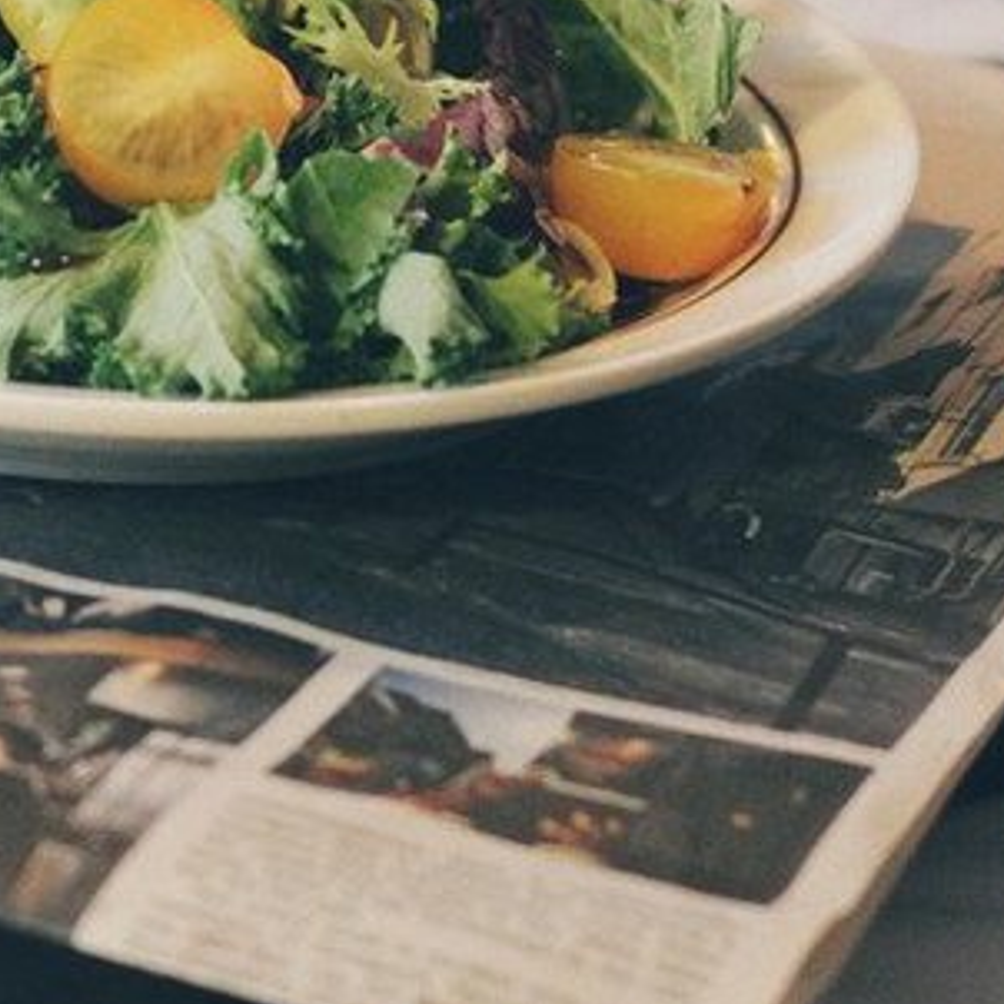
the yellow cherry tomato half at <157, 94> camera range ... 31.7 in
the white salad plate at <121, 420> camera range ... 30.5 in
